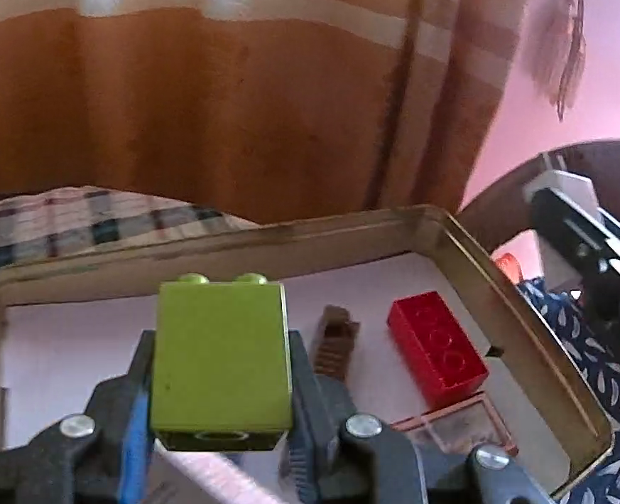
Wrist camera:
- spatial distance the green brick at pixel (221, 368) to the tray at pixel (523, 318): 205 millimeters
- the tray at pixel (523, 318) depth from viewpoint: 233 millimeters
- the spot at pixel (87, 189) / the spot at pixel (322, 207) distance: 322 millimeters
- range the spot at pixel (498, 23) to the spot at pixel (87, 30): 429 millimeters
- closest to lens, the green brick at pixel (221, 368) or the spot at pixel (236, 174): The green brick at pixel (221, 368)
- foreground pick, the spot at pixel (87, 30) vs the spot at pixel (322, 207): The spot at pixel (87, 30)
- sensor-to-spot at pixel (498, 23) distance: 377 millimeters
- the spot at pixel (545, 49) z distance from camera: 555 millimeters
